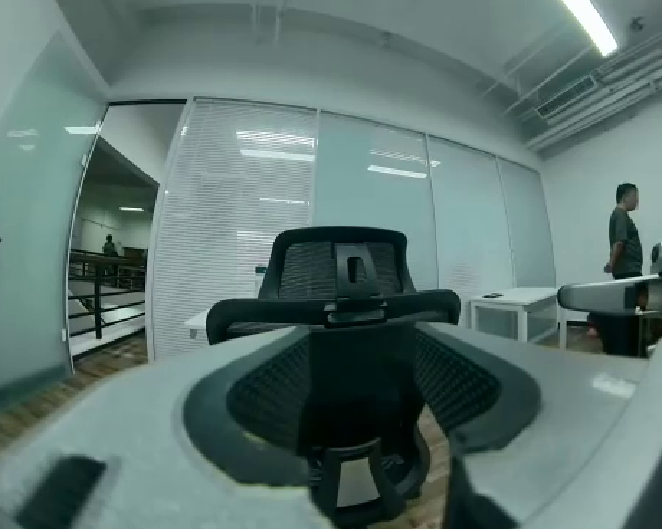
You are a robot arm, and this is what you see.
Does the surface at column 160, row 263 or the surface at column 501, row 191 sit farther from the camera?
the surface at column 501, row 191

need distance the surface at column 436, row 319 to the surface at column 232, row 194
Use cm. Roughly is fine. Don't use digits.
one hundred forty-eight centimetres

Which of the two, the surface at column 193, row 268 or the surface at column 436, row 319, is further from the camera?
the surface at column 193, row 268

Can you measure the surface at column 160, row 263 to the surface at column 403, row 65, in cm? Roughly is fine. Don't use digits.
two hundred ninety-five centimetres

